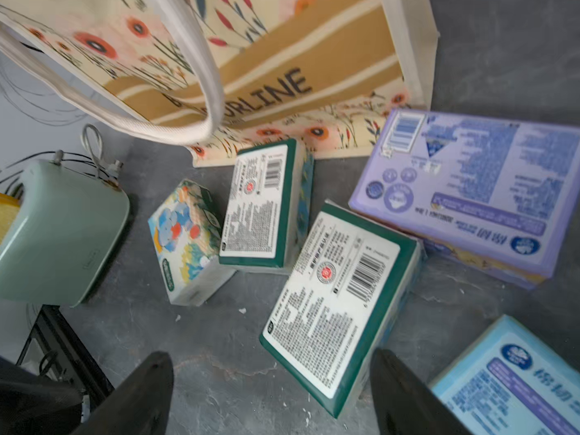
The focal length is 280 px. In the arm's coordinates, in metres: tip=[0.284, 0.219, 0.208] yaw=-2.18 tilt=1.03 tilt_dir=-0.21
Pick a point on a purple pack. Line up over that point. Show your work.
Purple pack: pixel (476, 183)
Where the gripper would land: (391, 357)
Gap right in the image ≈ 0.089 m
Gap up in the image ≈ 0.106 m
Image right, in the arm's axes = (cos(yaw), sin(yaw)) = (cos(-2.18), sin(-2.18)) = (-0.572, -0.820)
Image up, in the arm's axes = (-sin(yaw), cos(yaw)) = (0.820, -0.572)
Move = gap right × image right + gap up × image up = 0.089 × (-0.572, -0.820) + 0.106 × (0.820, -0.572) = (0.036, -0.134) m
Target = tip + move = (0.284, 0.219) + (0.036, -0.134) = (0.320, 0.085) m
Length of the move = √(0.036² + (-0.134)²) = 0.139 m
Lined up already (within 0.02 m)? 0.139 ≥ 0.02, so no
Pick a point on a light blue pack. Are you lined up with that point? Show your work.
Light blue pack: pixel (528, 405)
Where the gripper would land: (391, 357)
Gap right in the image ≈ 0.079 m
Gap up in the image ≈ -0.019 m
Image right, in the arm's axes = (cos(yaw), sin(yaw)) = (cos(-2.18), sin(-2.18)) = (-0.572, -0.820)
Image up, in the arm's axes = (-sin(yaw), cos(yaw)) = (0.820, -0.572)
Move = gap right × image right + gap up × image up = 0.079 × (-0.572, -0.820) + (-0.019) × (0.820, -0.572) = (-0.061, -0.054) m
Target = tip + move = (0.284, 0.219) + (-0.061, -0.054) = (0.223, 0.165) m
Length of the move = √((-0.061)² + (-0.054)²) = 0.081 m
Lined up (within 0.02 m)? 0.081 ≥ 0.02, so no
